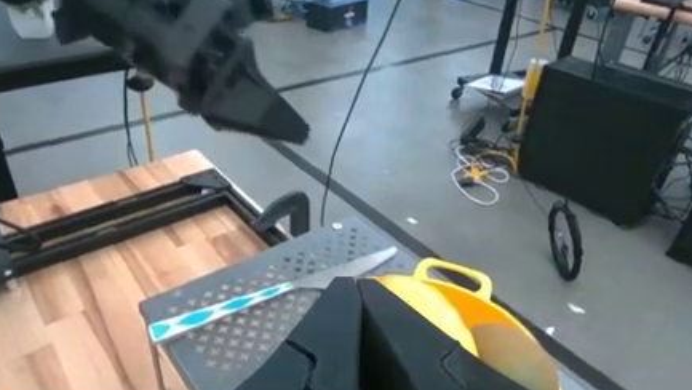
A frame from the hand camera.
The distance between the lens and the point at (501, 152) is 2840 mm.
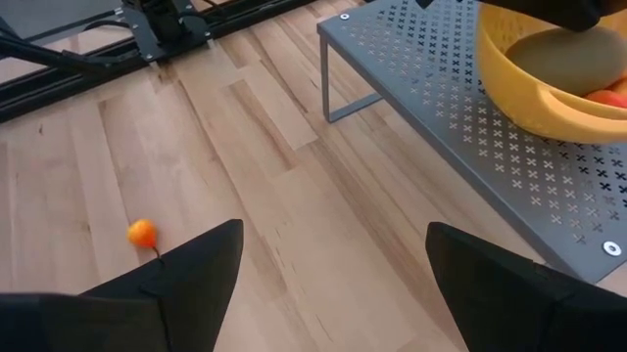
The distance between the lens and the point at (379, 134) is 449 mm.
